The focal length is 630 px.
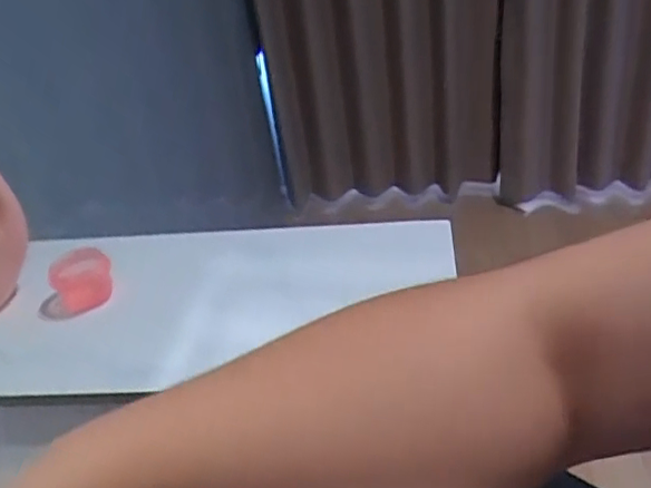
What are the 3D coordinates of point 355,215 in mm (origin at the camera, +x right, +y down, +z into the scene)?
(107, -102, 2269)

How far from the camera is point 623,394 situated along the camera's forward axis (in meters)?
0.259

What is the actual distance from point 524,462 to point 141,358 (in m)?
0.256

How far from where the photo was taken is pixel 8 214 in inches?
18.05

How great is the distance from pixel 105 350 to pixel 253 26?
1489mm

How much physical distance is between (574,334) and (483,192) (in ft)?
6.374

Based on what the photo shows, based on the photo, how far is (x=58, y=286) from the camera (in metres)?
0.460

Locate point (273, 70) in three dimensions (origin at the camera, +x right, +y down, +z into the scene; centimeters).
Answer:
(-15.2, -51.1, 187.4)

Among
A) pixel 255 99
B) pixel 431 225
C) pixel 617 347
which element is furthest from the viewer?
pixel 255 99

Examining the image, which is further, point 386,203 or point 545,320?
point 386,203

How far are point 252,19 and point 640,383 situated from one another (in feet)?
5.337

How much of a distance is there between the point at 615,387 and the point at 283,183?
2139 mm

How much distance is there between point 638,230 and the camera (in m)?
0.287

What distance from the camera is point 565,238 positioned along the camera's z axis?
218.0 cm

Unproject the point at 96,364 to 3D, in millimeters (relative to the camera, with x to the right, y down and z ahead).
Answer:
(-148, 78, 418)

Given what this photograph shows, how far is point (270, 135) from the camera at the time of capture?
212.2 centimetres

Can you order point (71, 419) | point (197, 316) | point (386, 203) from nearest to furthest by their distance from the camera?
point (71, 419) < point (197, 316) < point (386, 203)

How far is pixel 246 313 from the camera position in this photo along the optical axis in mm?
455

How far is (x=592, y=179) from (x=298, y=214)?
1.111m

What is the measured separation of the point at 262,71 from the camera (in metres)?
1.876

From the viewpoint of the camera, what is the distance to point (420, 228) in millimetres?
510

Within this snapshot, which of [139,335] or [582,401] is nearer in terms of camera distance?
[582,401]

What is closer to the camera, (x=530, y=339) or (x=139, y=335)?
(x=530, y=339)
